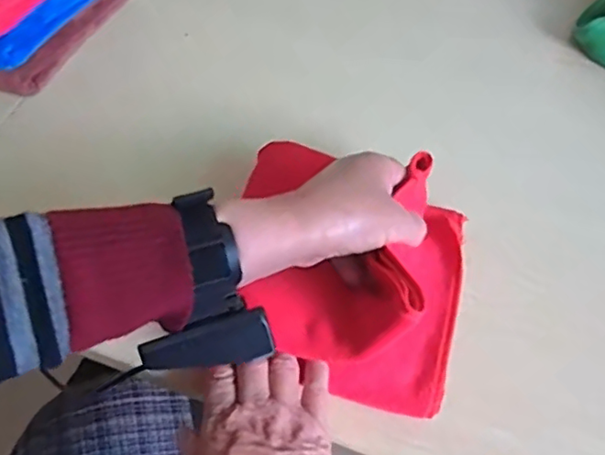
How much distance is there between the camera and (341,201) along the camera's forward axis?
343mm

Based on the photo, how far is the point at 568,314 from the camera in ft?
1.43

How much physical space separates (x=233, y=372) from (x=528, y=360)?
0.21m

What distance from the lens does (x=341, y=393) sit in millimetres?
376

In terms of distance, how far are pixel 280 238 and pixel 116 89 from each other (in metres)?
0.35

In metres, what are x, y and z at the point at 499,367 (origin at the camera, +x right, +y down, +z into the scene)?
(0.135, 0.096, 0.412)

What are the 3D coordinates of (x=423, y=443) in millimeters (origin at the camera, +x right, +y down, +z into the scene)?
(76, 135, 374)

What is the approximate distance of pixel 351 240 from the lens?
13.37 inches

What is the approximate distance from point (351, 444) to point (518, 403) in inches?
4.60

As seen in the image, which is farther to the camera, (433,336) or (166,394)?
(166,394)

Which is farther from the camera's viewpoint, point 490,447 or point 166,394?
point 166,394

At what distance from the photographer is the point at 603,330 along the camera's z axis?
1.411ft

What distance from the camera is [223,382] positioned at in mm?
358

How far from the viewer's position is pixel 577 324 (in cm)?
43.3

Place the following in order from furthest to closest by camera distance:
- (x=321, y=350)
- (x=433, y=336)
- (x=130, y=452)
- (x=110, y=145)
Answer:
1. (x=110, y=145)
2. (x=130, y=452)
3. (x=433, y=336)
4. (x=321, y=350)

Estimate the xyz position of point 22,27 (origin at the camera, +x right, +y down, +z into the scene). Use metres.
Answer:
(-0.232, -0.165, 0.496)

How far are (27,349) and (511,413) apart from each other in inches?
11.61

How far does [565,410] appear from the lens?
1.301 feet

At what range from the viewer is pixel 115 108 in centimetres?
59.0

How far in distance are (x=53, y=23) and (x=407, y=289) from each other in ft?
1.31

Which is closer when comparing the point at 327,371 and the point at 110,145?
the point at 327,371

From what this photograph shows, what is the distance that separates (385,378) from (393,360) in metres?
0.01

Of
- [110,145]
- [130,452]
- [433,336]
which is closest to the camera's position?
[433,336]
